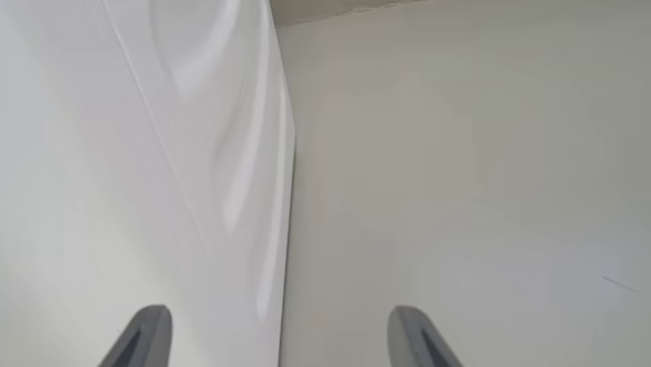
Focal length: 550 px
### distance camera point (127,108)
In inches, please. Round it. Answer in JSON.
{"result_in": 8}

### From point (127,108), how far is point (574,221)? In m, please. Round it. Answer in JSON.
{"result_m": 0.41}

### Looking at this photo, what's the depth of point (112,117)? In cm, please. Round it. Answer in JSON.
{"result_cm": 18}

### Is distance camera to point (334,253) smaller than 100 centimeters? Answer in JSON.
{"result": true}

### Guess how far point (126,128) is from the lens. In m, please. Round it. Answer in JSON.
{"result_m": 0.19}

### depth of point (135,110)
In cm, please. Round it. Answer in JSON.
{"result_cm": 20}

